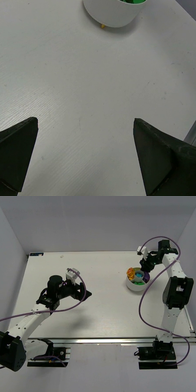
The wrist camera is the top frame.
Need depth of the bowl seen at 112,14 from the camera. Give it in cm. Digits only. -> 40.7
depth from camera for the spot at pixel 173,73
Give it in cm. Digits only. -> 48.2
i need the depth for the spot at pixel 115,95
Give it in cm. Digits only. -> 39.4
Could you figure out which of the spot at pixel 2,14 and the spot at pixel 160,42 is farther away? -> spot at pixel 160,42
